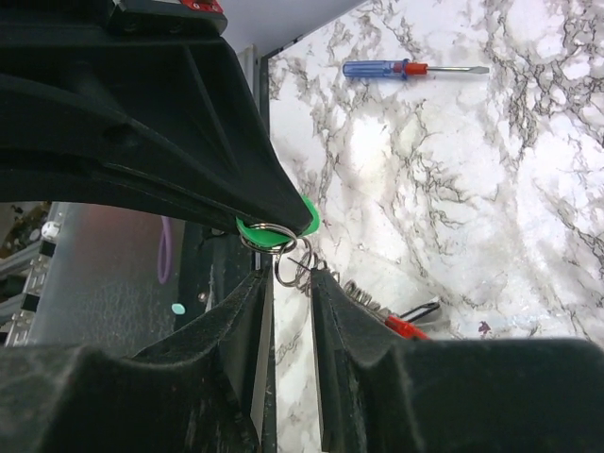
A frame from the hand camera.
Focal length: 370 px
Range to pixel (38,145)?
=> ~9.1 centimeters
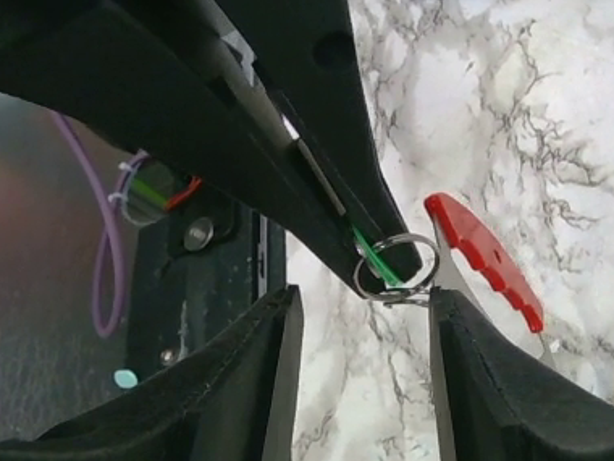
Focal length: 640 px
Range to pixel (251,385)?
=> ~9.8 centimeters
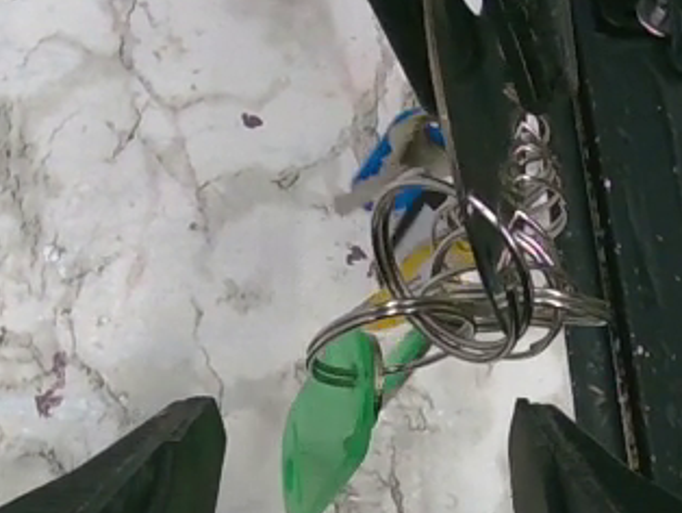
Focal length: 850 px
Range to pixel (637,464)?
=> ~35.4 centimeters
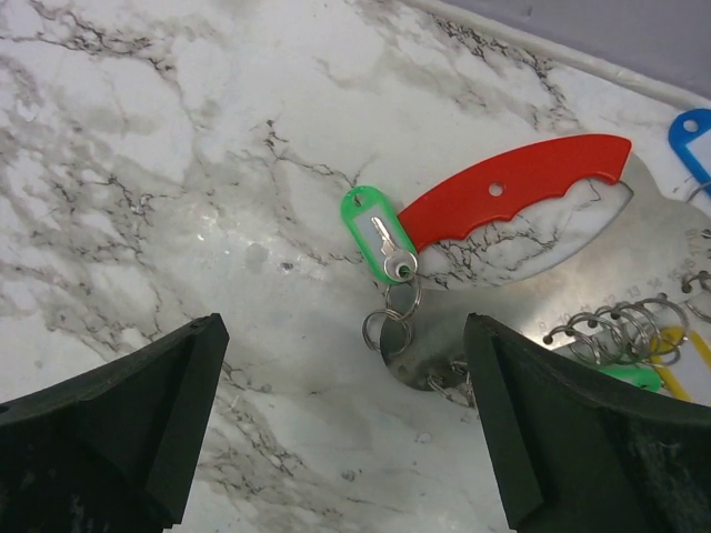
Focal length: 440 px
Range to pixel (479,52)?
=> ~20.1 centimeters
